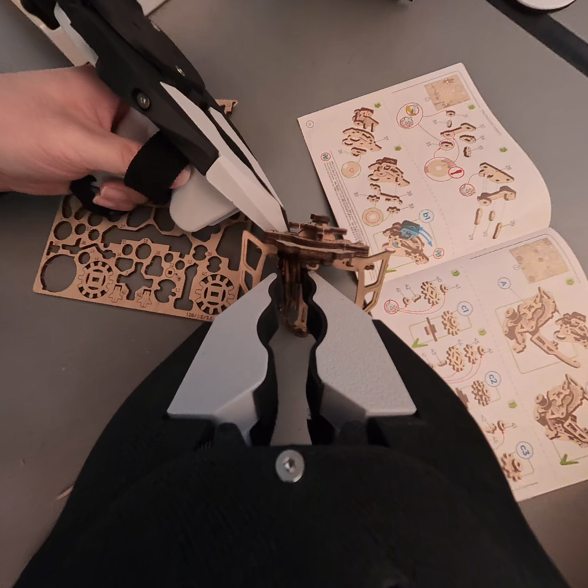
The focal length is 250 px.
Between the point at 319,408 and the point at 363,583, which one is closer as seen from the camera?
the point at 363,583

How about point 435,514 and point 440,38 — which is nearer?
point 435,514

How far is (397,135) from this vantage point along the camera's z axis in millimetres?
193

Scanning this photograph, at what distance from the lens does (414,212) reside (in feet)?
0.579

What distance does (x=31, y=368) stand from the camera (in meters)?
0.188

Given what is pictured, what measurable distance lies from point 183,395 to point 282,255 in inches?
3.52

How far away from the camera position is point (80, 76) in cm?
13.3

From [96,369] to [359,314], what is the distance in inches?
7.86

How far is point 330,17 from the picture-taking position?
217mm

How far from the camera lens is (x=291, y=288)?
0.469 ft

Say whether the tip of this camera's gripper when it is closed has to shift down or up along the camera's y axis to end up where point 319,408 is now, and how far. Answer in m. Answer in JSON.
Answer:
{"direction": "down", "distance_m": 0.047}

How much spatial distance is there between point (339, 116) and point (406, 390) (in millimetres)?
217

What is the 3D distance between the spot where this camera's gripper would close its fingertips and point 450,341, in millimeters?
118

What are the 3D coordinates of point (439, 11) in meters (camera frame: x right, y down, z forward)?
(0.123, -0.239, 0.209)

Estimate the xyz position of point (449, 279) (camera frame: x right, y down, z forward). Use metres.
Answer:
(0.108, -0.010, 0.172)

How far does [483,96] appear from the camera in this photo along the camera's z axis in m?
0.194

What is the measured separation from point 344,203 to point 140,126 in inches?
5.50

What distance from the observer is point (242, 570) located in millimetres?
38

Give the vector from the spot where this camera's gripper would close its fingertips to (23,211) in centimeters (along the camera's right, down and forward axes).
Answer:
(-22.8, -5.7, 5.6)

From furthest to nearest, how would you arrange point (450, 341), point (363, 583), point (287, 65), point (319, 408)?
point (287, 65)
point (450, 341)
point (319, 408)
point (363, 583)

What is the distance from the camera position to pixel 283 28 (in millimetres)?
219

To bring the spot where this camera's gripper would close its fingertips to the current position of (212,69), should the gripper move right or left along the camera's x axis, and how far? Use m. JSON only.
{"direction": "left", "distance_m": 0.071}

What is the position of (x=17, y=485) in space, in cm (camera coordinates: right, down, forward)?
(-19.6, 13.6, 17.5)

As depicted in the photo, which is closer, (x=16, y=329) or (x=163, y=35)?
(x=163, y=35)

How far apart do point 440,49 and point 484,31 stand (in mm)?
39

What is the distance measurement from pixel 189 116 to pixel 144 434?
5.37 inches

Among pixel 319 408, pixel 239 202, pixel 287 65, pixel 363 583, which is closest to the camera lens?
pixel 363 583
